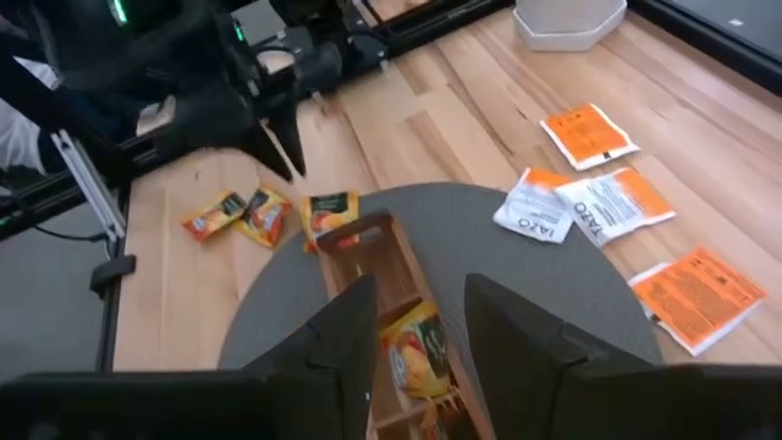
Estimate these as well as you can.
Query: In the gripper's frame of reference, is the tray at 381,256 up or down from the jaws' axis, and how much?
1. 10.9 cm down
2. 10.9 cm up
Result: 1.
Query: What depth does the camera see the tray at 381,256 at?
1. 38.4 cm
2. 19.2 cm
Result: 1.
